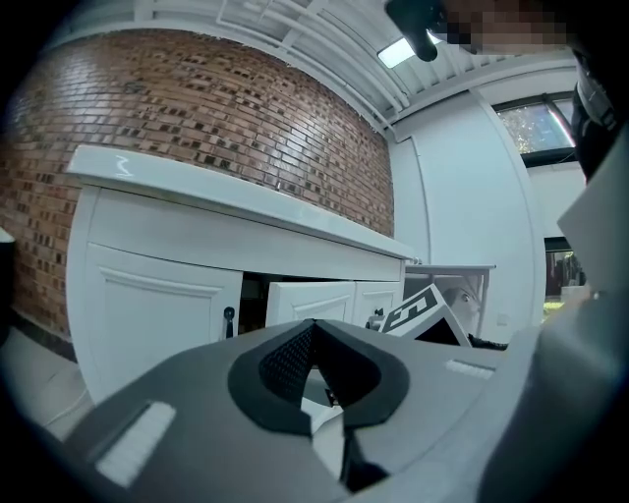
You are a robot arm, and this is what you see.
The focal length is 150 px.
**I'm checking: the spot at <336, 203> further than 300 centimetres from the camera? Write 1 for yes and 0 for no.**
0

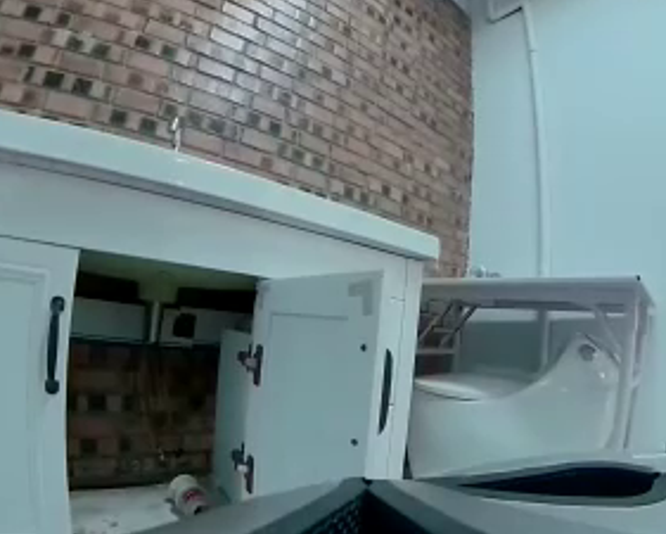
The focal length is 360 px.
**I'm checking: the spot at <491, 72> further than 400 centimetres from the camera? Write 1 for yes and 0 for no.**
0

